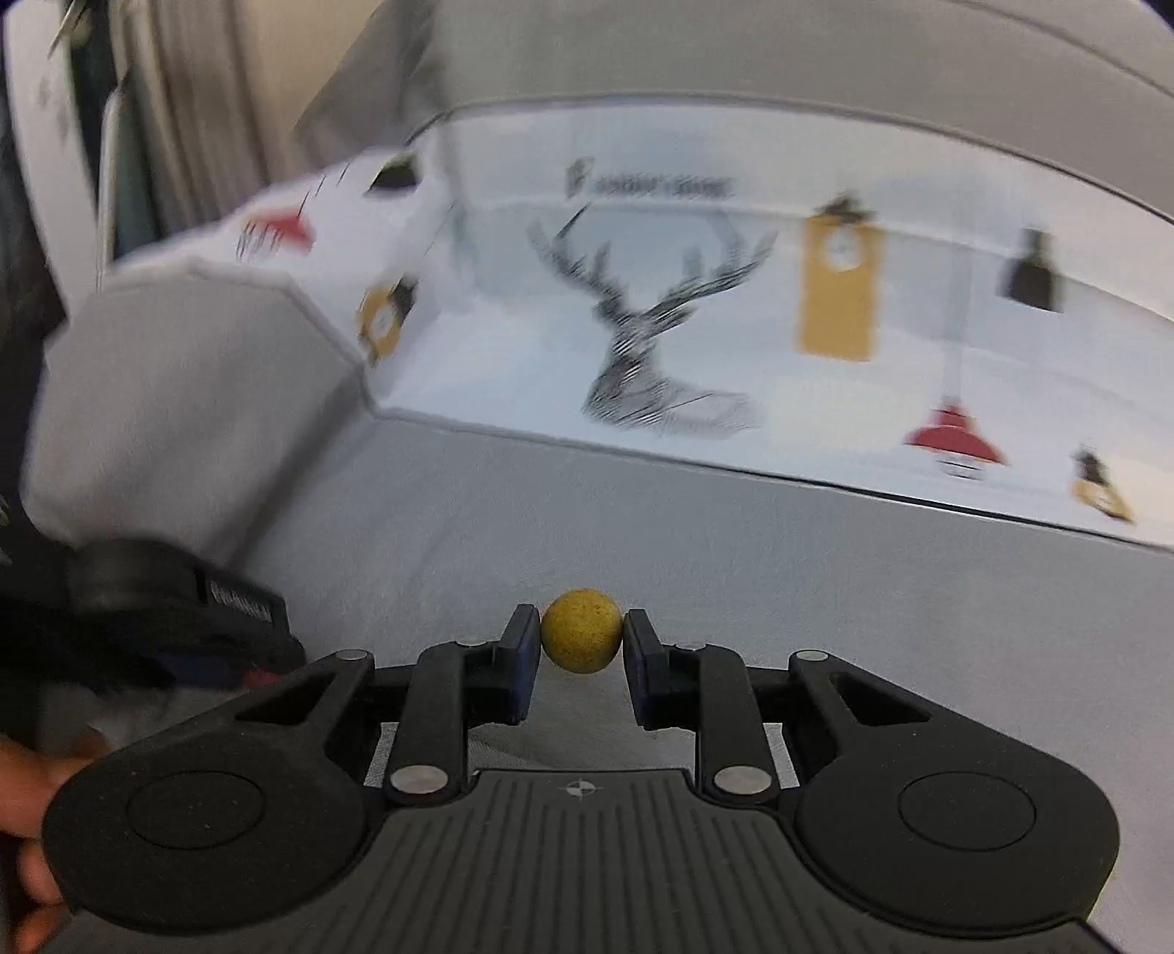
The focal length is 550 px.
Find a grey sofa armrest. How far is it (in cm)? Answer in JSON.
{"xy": [184, 398], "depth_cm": 25.9}
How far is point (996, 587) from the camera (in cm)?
24.7
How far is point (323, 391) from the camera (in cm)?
34.5
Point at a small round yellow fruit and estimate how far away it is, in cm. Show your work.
Position in the image: (581, 629)
Edges: (582, 588), (582, 674)
Size in pixels = 674 - 588 = 86 px
Real size: about 2.2 cm
Distance from the camera = focal length * real size / size in pixels = 550 * 2.2 / 86 = 14.1 cm
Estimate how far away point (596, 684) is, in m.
0.246
